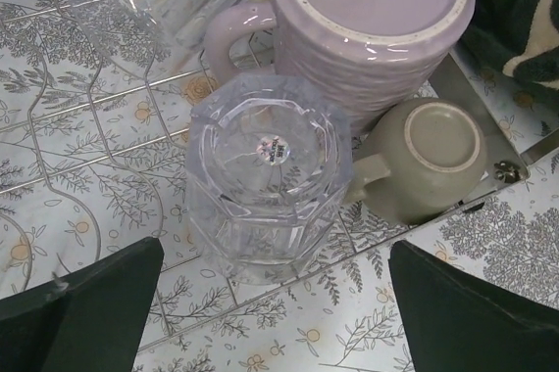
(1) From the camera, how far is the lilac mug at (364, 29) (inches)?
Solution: That's 6.7 in.
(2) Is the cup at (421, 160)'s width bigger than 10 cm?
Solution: no
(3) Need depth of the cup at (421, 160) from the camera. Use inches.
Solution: Its depth is about 7.4 in.
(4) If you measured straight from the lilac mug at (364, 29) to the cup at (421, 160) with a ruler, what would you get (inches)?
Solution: About 2.6 in.
